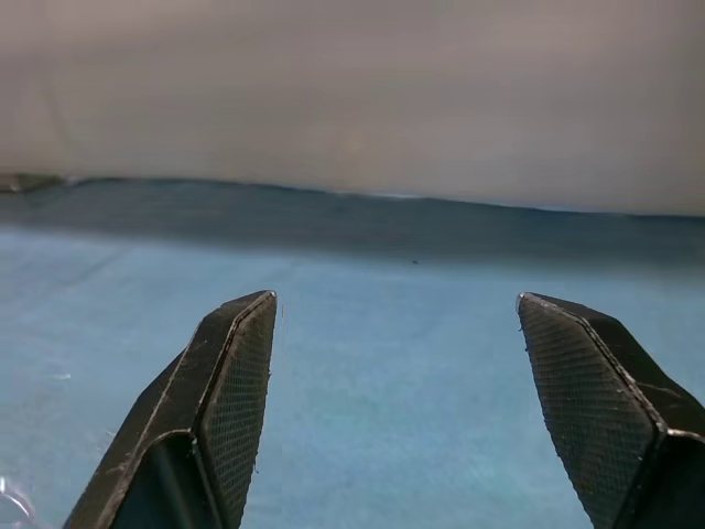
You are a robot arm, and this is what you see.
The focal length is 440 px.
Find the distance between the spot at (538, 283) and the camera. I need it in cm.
Roughly 32.1 cm.
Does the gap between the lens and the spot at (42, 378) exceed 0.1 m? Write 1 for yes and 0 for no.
1
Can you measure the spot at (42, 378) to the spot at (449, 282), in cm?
Estimated: 29.8 cm.
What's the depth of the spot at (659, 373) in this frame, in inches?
It's roughly 2.6 in from the lens.
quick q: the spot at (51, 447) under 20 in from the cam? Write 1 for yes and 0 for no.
1
